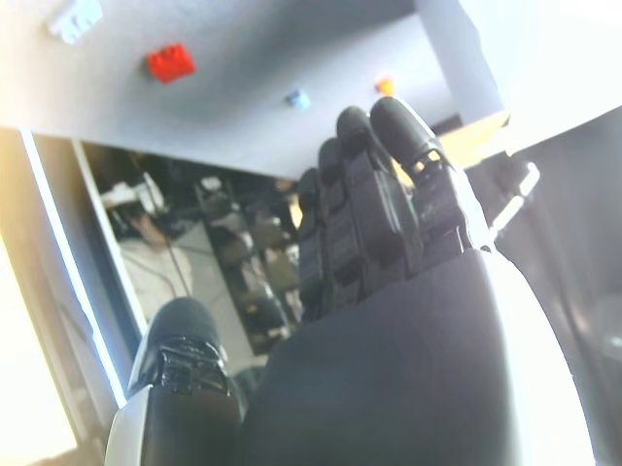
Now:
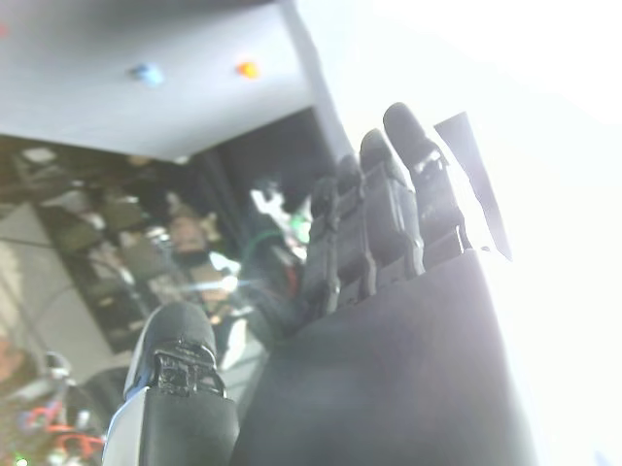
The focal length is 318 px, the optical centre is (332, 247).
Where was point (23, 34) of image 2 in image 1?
[208, 70]
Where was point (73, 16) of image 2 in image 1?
[244, 50]
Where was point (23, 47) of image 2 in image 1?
[208, 81]
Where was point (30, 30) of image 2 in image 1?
[213, 66]
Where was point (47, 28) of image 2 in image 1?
[225, 63]
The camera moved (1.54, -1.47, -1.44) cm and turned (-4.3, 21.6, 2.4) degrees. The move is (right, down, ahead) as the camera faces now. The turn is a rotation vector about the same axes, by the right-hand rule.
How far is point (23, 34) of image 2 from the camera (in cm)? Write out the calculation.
Same point in image 1: (208, 70)
Lens distortion: too large to triangulate
Depth by eye ≈ 23.8 cm
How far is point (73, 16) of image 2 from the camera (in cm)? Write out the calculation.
Same point in image 1: (244, 50)
Lens distortion: too large to triangulate
Depth by eye ≈ 24.2 cm
